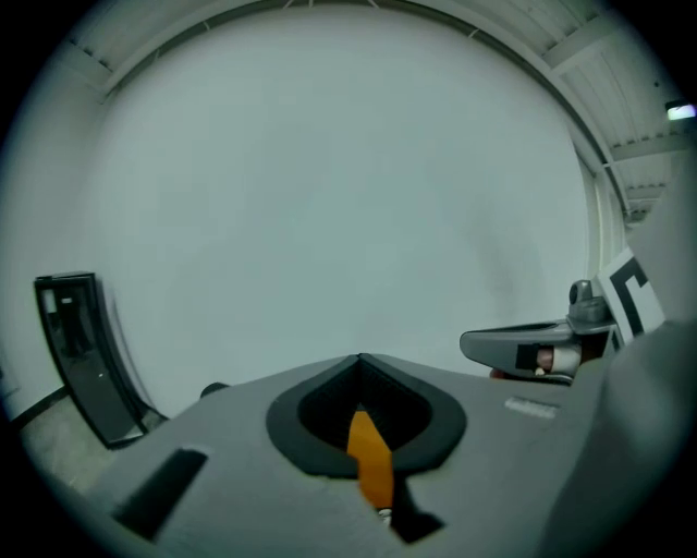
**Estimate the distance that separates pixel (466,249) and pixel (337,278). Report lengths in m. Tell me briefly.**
About 0.381 m, straight-line.

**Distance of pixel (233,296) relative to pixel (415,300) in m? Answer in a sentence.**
It's about 0.511 m.

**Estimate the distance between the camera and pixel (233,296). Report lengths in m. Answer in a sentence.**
It's roughly 0.409 m from the lens.

